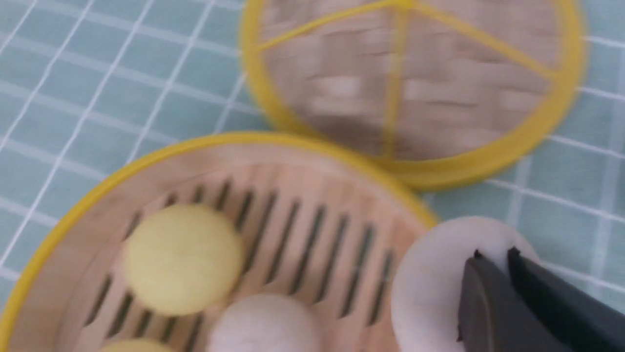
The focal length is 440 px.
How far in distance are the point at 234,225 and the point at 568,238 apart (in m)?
0.18

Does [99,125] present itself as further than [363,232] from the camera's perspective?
Yes

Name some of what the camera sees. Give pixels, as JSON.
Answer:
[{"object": "held bun", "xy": [434, 288]}]

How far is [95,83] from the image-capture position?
366 millimetres

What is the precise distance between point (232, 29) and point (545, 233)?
0.891ft

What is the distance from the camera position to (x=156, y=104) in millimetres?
345

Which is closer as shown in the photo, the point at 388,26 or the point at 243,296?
the point at 243,296

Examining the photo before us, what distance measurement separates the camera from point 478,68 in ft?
0.88

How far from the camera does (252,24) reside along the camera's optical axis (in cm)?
30.6

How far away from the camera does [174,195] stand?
255 millimetres

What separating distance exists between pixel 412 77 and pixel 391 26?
4.0 cm

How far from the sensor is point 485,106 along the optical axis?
0.26 meters

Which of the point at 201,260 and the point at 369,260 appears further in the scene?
the point at 369,260

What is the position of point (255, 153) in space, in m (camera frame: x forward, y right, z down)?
(0.242, -0.037, -0.017)

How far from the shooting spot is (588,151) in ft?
0.86

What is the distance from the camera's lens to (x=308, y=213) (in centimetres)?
25.0

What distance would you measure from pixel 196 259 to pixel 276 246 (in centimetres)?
4.8

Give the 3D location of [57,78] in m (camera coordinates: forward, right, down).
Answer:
(0.376, -0.223, -0.089)
